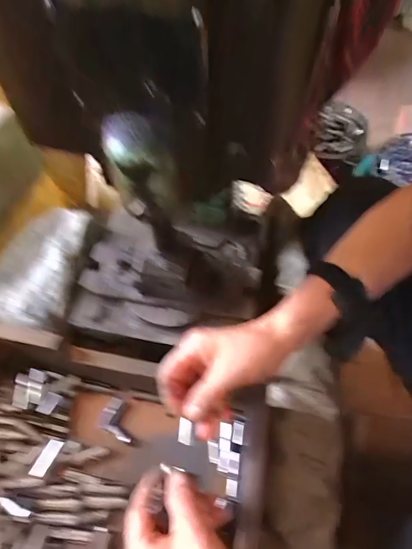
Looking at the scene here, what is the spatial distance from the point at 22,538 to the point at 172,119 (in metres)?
0.380

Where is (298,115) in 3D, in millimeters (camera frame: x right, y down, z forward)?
(92, -155, 355)

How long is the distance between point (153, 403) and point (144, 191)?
9.90 inches

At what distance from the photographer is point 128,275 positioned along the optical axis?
42.5cm

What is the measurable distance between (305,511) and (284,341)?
0.196 m

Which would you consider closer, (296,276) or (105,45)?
(105,45)

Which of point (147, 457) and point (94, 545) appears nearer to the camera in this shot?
point (94, 545)

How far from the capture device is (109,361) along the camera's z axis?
37.3 centimetres

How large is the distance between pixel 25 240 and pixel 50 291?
0.339 ft

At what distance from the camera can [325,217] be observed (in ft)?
1.705

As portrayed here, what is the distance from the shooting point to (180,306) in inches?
16.33

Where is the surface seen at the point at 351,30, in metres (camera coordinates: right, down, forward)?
(0.120, -0.198, 0.300)

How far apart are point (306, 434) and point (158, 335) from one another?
212 mm

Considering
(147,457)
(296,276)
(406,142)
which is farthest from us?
(406,142)

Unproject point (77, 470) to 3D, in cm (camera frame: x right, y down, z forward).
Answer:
(-13.4, 20.5, 34.3)

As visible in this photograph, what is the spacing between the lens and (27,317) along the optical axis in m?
0.420

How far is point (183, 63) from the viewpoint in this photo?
21.3 cm

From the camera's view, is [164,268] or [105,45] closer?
[105,45]

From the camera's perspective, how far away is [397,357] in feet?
1.574

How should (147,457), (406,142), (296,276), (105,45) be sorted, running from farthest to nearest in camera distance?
1. (406,142)
2. (296,276)
3. (147,457)
4. (105,45)

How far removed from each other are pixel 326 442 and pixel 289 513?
0.092 meters

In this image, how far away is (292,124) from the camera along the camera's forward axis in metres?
0.370

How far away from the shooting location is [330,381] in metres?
0.400
